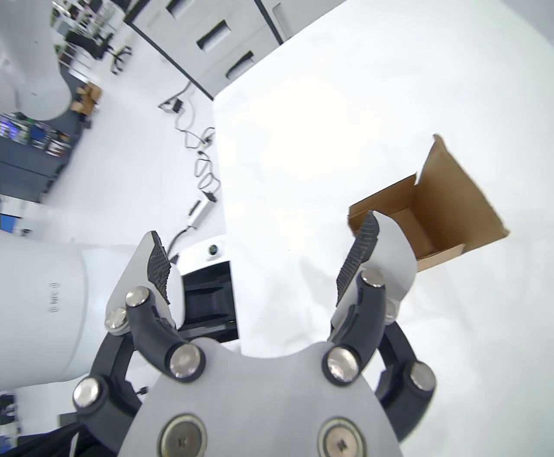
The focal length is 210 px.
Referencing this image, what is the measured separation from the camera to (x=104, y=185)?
2.190m

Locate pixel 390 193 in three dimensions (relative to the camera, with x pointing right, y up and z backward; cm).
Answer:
(12.3, 2.8, -20.9)

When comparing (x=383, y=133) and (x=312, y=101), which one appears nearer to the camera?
(x=383, y=133)

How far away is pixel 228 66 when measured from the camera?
730 millimetres

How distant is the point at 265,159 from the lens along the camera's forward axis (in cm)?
43.3

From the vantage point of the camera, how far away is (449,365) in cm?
22.3

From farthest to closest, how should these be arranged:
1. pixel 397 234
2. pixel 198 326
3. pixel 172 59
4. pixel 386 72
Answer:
pixel 198 326, pixel 172 59, pixel 386 72, pixel 397 234

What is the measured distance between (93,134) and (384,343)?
151.26 inches

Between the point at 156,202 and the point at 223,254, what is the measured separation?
1063mm

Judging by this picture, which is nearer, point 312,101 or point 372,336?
point 372,336

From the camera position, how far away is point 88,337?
0.282m

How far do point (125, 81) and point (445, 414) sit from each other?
3.761 m

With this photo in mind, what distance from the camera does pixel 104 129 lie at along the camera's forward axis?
103.04 inches

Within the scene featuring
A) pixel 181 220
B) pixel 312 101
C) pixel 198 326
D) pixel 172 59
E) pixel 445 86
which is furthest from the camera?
pixel 181 220

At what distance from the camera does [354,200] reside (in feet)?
1.073

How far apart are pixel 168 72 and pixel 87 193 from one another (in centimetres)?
166.5

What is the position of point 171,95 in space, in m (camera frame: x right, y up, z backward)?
(-0.924, 1.166, -1.894)

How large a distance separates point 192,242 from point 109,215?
1.242 metres

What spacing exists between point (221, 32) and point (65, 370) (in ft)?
2.923

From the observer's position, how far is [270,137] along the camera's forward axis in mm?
440

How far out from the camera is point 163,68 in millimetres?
2066

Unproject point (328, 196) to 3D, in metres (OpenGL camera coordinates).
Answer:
(0.097, 0.041, -0.351)

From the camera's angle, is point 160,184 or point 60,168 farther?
point 60,168
